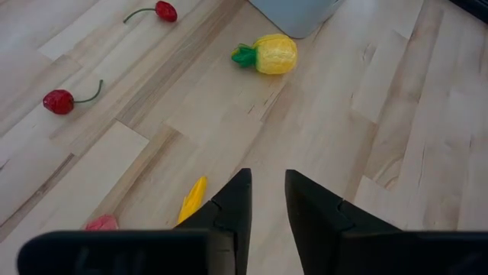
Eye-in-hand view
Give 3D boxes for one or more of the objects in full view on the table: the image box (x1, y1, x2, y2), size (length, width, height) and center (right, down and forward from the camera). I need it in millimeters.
1. red toy cherry: [43, 80, 103, 115], [56, 22, 18], [-171, -37, 254] mm
2. yellow toy pineapple: [232, 34, 297, 74], [73, 40, 44], [24, -98, 309] mm

